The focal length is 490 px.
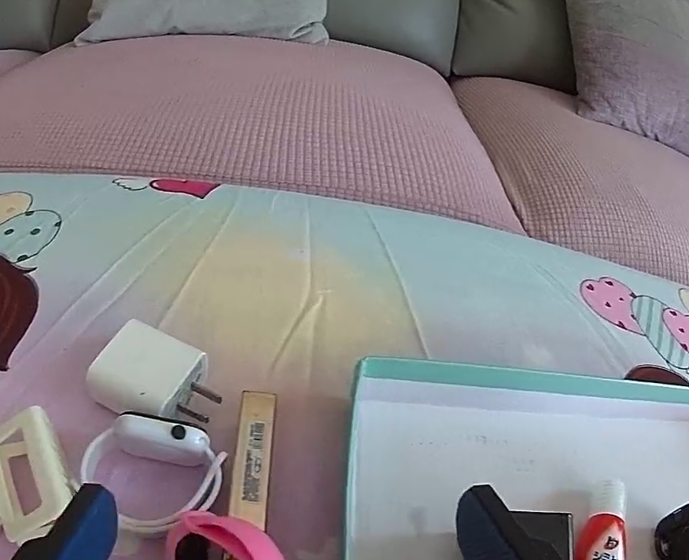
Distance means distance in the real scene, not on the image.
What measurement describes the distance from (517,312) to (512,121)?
451 millimetres

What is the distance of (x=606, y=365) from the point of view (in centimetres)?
27.7

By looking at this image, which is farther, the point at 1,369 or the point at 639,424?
the point at 639,424

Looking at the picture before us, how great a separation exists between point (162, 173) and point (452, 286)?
0.25m

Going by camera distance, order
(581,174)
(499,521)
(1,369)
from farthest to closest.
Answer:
(581,174) > (1,369) > (499,521)

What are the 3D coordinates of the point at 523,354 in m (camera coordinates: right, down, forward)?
(0.107, 0.040, 0.270)

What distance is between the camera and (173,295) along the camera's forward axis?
0.26m

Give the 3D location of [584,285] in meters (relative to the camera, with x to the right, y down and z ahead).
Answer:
(0.184, -0.002, 0.338)

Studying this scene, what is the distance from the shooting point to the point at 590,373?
0.27 m

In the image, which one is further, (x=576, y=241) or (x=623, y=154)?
(x=623, y=154)

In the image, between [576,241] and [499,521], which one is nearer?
[499,521]

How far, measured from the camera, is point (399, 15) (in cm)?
78.9

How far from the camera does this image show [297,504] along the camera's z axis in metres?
0.19

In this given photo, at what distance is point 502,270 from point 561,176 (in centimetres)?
25.4

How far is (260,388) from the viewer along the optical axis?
226 millimetres

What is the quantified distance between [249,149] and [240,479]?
0.32 metres

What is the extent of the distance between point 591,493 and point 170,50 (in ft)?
2.27

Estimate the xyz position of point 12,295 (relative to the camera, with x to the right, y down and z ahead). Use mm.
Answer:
(-195, 2, 238)

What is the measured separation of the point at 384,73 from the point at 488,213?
337 mm

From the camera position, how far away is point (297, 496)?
190 millimetres

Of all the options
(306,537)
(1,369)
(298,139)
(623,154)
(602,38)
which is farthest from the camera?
(602,38)

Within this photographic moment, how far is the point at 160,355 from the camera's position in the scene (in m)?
0.20

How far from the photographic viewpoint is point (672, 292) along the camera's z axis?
365mm
